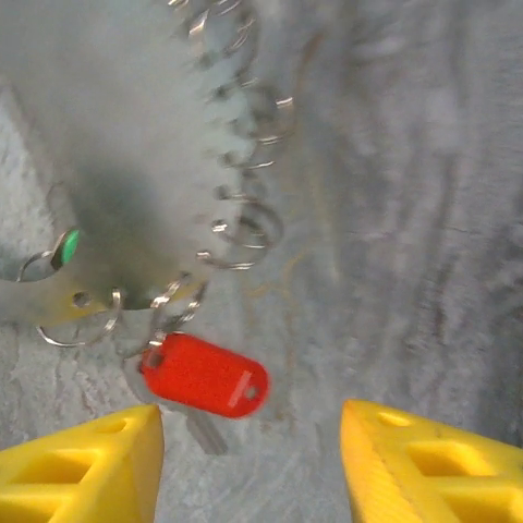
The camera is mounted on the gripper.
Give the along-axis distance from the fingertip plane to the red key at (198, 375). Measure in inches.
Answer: The red key at (198, 375) is 1.7 in ahead.
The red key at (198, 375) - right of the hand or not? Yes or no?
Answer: No
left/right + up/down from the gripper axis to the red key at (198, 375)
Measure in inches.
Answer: The gripper should go 0.7 in left and 0.9 in down.
